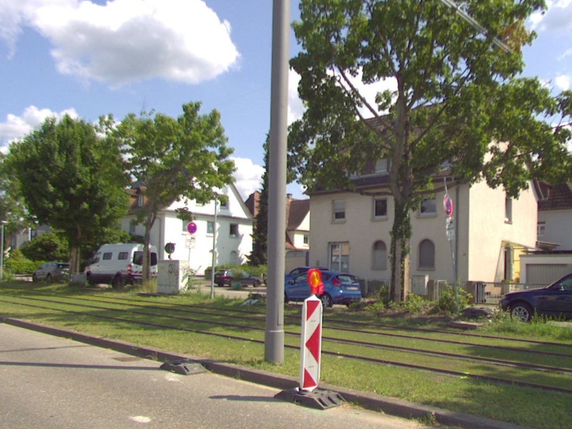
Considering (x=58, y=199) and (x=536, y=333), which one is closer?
(x=536, y=333)

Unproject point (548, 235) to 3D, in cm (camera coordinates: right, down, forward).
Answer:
(2086, 158, 3935)

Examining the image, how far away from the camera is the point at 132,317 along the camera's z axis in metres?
15.8

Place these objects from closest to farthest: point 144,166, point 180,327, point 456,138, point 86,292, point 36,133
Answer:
point 180,327 < point 456,138 < point 144,166 < point 86,292 < point 36,133

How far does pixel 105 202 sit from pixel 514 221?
84.1 feet

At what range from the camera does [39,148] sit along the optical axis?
116 ft

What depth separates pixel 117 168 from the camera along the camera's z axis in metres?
28.7

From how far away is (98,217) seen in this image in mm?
33850

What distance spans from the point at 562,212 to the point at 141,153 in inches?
1230

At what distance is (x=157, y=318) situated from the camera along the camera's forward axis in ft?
50.2

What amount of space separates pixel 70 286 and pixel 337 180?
20791mm

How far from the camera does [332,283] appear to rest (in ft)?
62.0

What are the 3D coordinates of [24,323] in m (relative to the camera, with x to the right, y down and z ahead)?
(-6.54, 2.67, 13.50)

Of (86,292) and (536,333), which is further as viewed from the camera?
(86,292)

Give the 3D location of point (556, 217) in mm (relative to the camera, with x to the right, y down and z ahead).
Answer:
(21299, 219, 39076)

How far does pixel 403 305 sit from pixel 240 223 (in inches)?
1580

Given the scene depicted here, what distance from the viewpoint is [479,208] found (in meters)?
28.1

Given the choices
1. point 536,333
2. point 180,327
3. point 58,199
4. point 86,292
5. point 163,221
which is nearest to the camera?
point 536,333

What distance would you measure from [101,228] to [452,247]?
74.3 feet

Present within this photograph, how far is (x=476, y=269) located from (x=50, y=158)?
86.2 feet

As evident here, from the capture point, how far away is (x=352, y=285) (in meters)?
19.4

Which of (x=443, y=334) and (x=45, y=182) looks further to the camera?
(x=45, y=182)

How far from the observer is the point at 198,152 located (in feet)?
93.9
